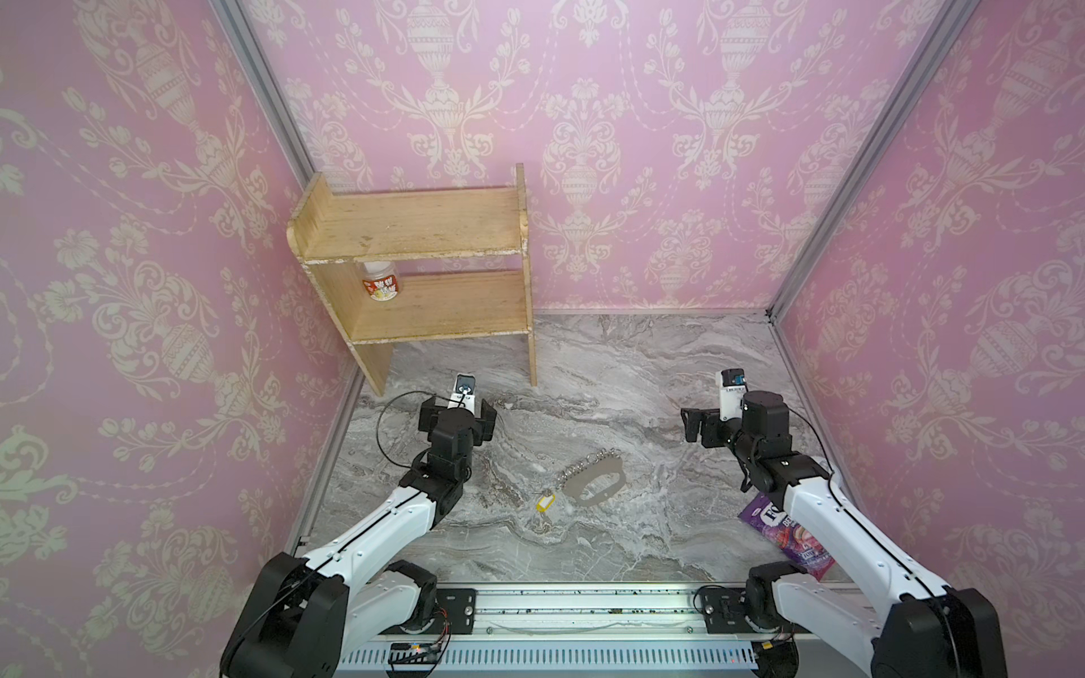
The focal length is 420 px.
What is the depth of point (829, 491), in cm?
55.0
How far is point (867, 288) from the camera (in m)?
0.927
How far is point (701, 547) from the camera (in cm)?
81.8
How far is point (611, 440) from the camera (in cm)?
97.1
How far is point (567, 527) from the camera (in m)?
0.844
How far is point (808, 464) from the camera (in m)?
0.603
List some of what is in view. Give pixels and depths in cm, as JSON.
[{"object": "yellow key tag", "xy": [543, 504], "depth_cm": 87.3}]
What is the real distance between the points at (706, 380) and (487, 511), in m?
0.626
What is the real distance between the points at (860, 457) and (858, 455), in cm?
0.6
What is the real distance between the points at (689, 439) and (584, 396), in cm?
31.8
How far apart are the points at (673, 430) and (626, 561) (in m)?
0.317
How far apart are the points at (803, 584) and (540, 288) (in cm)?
89.1
